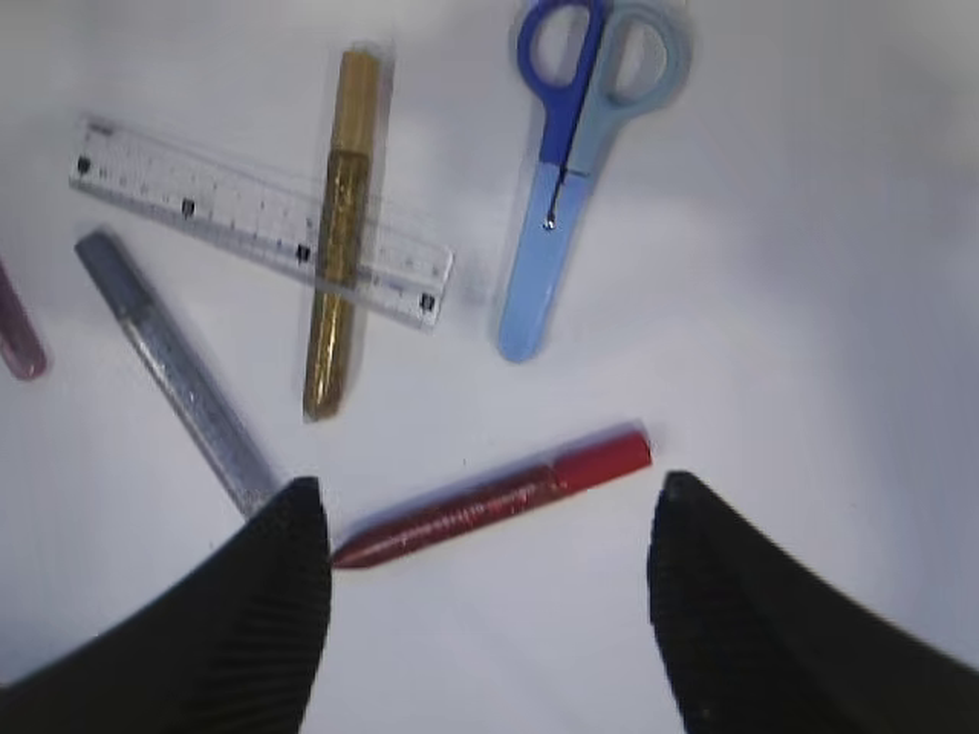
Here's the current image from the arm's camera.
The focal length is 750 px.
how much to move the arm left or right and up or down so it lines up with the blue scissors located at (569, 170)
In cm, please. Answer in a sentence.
The end effector points straight at the blue scissors located at (569, 170) after shifting 3.1 centimeters right and 2.1 centimeters up.
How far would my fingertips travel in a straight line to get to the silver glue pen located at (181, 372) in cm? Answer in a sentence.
Right now, the silver glue pen located at (181, 372) is 20.4 centimeters from the gripper tips.
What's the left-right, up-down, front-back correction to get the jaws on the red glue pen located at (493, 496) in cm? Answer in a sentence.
Measured from the fingertips in the gripper frame, the red glue pen located at (493, 496) lies 0.5 centimeters right, 9.0 centimeters down and 12.2 centimeters forward.
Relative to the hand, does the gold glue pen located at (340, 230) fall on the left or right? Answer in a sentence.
The gold glue pen located at (340, 230) lies to the gripper's left.
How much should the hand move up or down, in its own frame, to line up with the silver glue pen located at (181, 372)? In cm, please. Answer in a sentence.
The TCP, moving up or down in the gripper's own frame to center on the silver glue pen located at (181, 372), needs to go 5.8 centimeters down.
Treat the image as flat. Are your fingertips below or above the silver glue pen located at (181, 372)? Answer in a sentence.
In the image, the fingertips are below the silver glue pen located at (181, 372).
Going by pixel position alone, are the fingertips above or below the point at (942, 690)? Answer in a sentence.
The fingertips appear above the point at (942, 690) in the picture.
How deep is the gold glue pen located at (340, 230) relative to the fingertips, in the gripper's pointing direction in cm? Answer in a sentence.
The remaining forward travel before the fingers are even with the gold glue pen located at (340, 230) is 15.7 centimeters.
